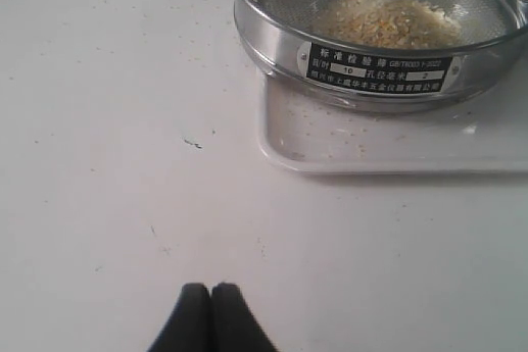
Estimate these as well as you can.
(1) how far ahead along the gripper direction is the white tray at (480, 135)
Use centimetres. Round it.
Solution: approximately 19 centimetres
(2) which way to nudge the arm for the white tray at (480, 135), left or right
Solution: right
